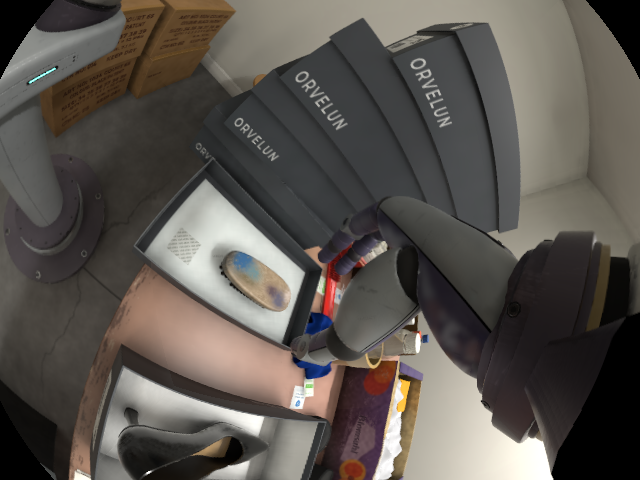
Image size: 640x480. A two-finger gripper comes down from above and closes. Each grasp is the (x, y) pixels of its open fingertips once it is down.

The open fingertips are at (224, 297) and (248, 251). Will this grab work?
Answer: Yes

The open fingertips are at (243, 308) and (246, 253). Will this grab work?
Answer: Yes

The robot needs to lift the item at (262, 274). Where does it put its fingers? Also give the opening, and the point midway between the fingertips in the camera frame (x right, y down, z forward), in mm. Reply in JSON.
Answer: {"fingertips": [[240, 309], [261, 260]], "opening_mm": 88, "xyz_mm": [-103, 66, 309]}

